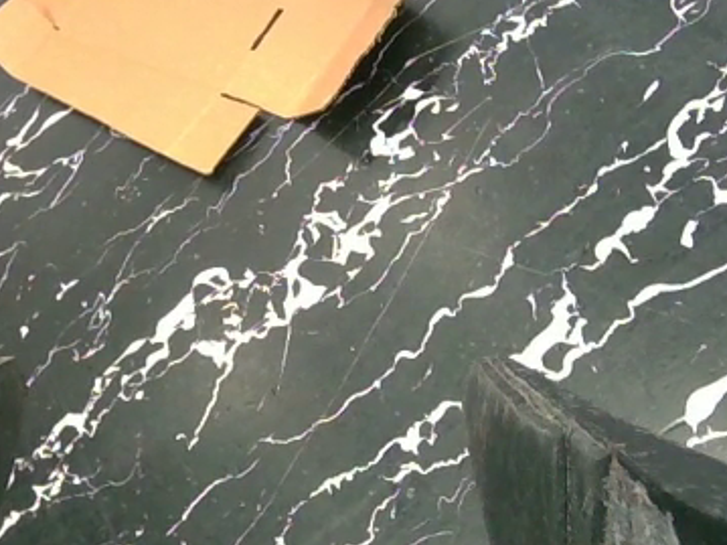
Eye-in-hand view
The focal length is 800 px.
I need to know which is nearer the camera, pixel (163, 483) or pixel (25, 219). pixel (163, 483)
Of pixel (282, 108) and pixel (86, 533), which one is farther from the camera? pixel (282, 108)
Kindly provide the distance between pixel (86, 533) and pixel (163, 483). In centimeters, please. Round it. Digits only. 5
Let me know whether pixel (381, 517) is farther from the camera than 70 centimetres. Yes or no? No.
